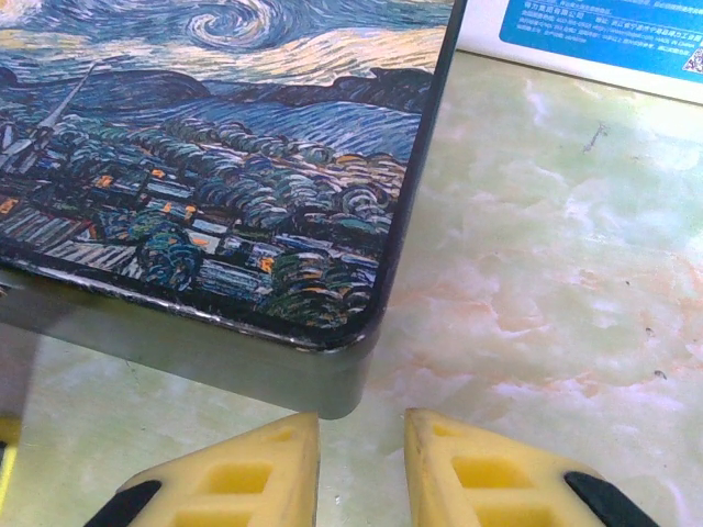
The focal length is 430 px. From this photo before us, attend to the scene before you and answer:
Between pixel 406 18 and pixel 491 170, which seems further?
pixel 491 170

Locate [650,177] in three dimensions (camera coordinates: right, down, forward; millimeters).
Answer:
(157, -46, 225)

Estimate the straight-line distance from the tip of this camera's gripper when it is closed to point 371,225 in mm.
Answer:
47

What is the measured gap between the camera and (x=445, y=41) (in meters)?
0.141

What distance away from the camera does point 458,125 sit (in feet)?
0.800

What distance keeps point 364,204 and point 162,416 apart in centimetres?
11.9

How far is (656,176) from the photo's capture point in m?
0.225

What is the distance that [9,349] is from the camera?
0.574 feet

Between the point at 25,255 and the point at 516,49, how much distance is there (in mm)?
270

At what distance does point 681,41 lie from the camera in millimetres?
223

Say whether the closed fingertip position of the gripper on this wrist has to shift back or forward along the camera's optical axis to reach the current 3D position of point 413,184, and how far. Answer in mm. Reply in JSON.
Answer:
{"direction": "forward", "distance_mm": 18}

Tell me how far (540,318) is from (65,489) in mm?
194

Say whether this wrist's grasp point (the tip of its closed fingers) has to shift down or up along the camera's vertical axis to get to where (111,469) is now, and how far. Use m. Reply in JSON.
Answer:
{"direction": "down", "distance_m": 0.037}

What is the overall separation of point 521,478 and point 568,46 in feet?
0.850

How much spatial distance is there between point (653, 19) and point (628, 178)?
0.082 m

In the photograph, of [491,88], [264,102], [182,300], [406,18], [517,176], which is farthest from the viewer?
[491,88]

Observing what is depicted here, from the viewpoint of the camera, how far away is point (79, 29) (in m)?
0.145

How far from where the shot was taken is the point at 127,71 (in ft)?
0.437

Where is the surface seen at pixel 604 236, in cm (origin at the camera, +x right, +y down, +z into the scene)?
(12.1, -1.3, 20.5)

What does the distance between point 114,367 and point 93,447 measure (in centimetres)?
3.0

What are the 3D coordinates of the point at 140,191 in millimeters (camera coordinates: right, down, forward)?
(-55, -19, 109)

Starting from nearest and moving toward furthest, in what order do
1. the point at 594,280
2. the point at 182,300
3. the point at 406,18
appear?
the point at 182,300 → the point at 406,18 → the point at 594,280

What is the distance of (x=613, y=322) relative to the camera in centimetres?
18.3

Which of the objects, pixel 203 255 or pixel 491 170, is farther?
pixel 491 170

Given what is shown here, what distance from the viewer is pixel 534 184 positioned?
0.728ft

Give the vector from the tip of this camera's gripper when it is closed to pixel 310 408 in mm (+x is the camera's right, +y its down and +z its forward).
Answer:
(-17, 15, 58)
